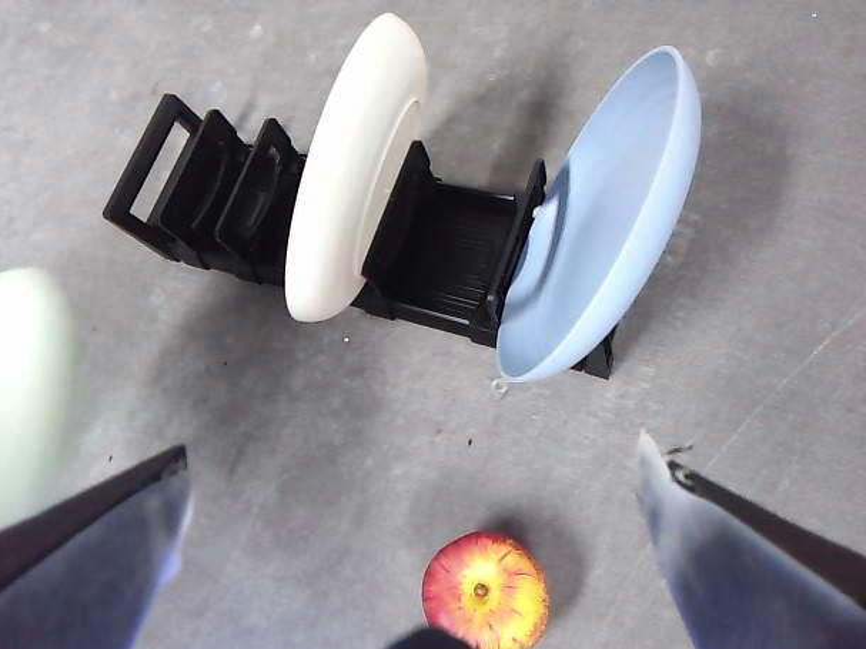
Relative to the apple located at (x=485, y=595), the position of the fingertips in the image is higher.
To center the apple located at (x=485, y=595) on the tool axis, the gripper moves 3.6 centimeters to the right and 18.7 centimeters down.
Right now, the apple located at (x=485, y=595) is 25.2 centimeters from the gripper tips.
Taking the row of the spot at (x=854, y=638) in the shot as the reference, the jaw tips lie above it.
